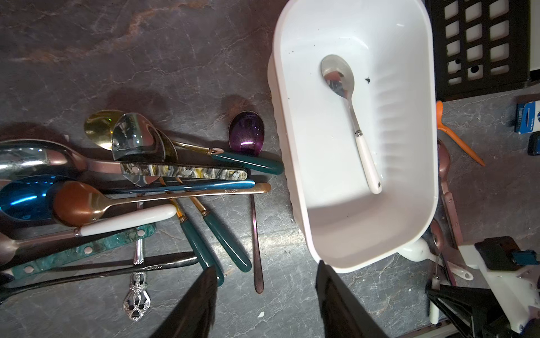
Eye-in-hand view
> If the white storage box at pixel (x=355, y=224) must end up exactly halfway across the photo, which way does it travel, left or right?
left
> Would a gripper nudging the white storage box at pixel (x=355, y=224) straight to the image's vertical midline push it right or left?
left
